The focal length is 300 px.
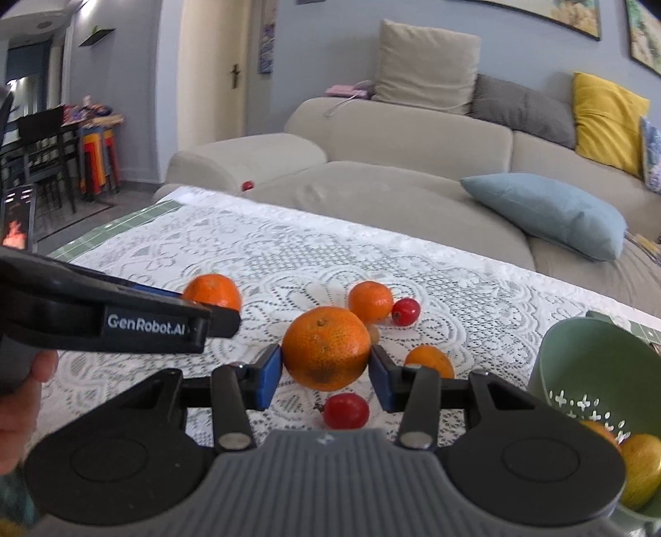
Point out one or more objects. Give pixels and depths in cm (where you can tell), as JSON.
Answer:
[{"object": "green bowl", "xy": [595, 355]}, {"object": "red tomato", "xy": [406, 311], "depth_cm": 30.8}]

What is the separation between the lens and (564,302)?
0.378 meters

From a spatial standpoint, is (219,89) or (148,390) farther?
(219,89)

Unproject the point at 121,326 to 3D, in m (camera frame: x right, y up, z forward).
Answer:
(-0.063, -0.015, 0.079)

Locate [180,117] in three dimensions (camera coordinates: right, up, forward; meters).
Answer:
(-1.183, 1.305, 2.058)

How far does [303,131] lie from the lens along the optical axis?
1.283 metres

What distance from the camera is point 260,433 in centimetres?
20.2

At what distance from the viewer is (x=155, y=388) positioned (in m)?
0.076

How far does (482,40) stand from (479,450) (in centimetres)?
157.3

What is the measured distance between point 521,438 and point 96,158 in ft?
9.457

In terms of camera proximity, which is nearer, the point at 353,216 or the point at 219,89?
the point at 353,216

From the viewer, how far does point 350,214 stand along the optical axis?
628mm

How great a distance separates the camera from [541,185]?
24.21 inches

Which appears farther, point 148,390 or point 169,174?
point 169,174

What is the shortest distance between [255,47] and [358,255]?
2952mm

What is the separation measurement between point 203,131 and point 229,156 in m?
1.959

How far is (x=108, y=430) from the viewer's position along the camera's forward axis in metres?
0.049

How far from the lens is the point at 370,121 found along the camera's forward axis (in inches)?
46.33
